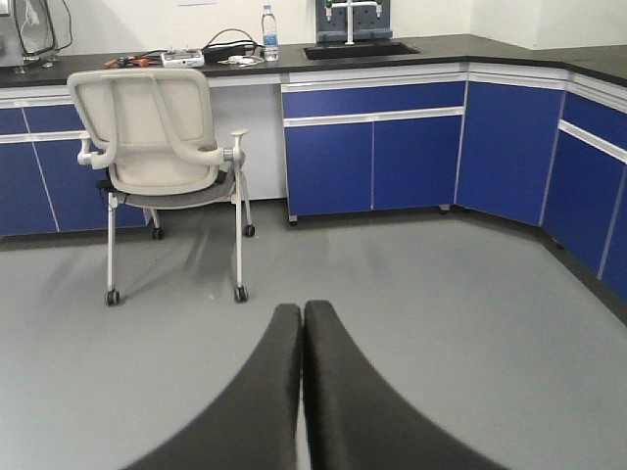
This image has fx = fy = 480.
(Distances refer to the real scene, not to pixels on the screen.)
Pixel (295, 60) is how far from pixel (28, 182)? Just about 1.253 m.
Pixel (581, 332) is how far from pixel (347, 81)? Just about 1.241 m.
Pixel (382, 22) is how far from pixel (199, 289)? Just about 1.610 m.
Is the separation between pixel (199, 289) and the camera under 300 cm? Yes.
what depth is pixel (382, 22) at Maybe 2.457 m.
